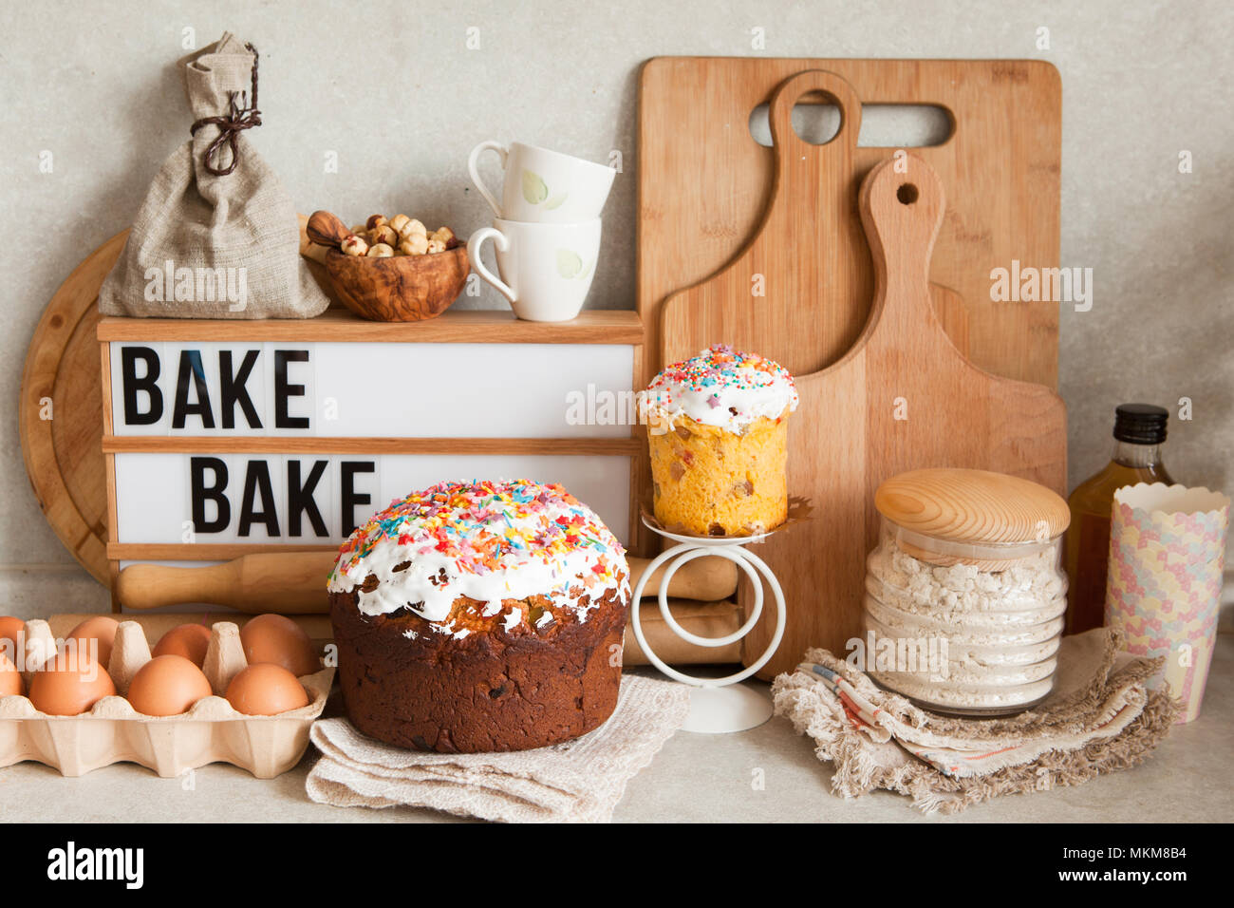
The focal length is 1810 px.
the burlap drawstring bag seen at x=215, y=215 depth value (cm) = 103.3
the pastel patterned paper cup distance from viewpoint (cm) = 98.6
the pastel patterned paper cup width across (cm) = 6.3
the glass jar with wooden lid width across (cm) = 10.7
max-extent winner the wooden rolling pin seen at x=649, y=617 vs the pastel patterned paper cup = wooden rolling pin
